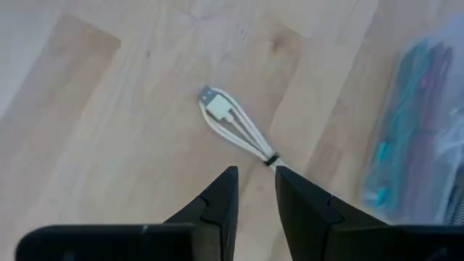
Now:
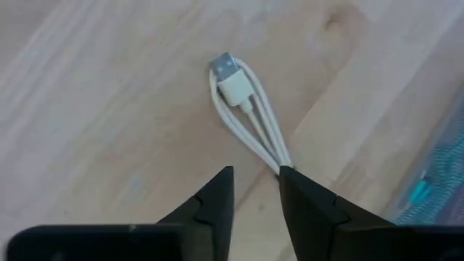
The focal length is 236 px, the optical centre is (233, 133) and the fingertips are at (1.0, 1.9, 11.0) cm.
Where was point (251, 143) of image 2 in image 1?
[239, 142]
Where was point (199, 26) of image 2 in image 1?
[185, 73]
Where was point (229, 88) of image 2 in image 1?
[213, 108]
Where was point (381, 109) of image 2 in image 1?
[333, 98]
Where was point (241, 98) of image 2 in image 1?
[224, 113]
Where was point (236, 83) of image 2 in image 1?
[217, 103]
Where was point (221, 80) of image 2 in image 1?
[207, 104]
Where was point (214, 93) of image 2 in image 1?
[205, 114]
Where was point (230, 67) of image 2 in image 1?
[210, 95]
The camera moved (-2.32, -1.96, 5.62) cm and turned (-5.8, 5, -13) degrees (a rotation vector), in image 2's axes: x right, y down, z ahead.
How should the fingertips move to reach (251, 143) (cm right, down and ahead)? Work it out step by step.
Same point in image 1: (239, 142)
Lens distortion: small
With the camera's turn undone = (239, 142) rotated by (5.8, -5, 13) degrees = (219, 117)
Shift in x = 219 − 251 = -32 px
Pixels from centre = 219 − 233 = -14 px
Depth = (focal length × move right − pixels from centre × move ahead) ÷ shift = (236 × (-2.32) − (-14) × 5.62) ÷ (-32) = (-547.52 − (-78.68)) ÷ (-32) = -468.84 ÷ (-32) = 14.7 cm
Right of the camera = (x − centre x) × depth ÷ focal length = (251 − 233) × 14.7 ÷ 236 = 1.1 cm
Down from the camera = (y − centre y) × depth ÷ focal length = (143 − 133) × 14.7 ÷ 236 = 0.6 cm
From the fingertips = (right, down, depth) − fingertips = (1.1, 0.6, 14.7) − (1.0, 1.9, 11.0) = (0.1, -1.3, 3.7) cm
Between the fingers? no
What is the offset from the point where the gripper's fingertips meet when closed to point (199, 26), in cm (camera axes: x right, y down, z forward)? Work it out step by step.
Same point in image 1: (185, 73)
Lens distortion: small
With the camera's turn undone = (185, 73) rotated by (5.8, -5, 13) degrees = (180, 33)
Shift in x = 180 − 199 = -19 px
Pixels from centre = 180 − 233 = -53 px
Depth = (focal length × move right − pixels from centre × move ahead) ÷ shift = (236 × (-2.32) − (-53) × 5.62) ÷ (-19) = (-547.52 − (-297.86)) ÷ (-19) = -249.66 ÷ (-19) = 13.1 cm
Right of the camera = (x − centre x) × depth ÷ focal length = (199 − 233) × 13.1 ÷ 236 = -1.9 cm
Down from the camera = (y − centre y) × depth ÷ focal length = (26 − 133) × 13.1 ÷ 236 = -5.9 cm
From the fingertips = (right, down, depth) − fingertips = (-1.9, -5.9, 13.1) − (1.0, 1.9, 11.0) = (-2.9, -7.8, 2.1) cm
Between the fingers? no
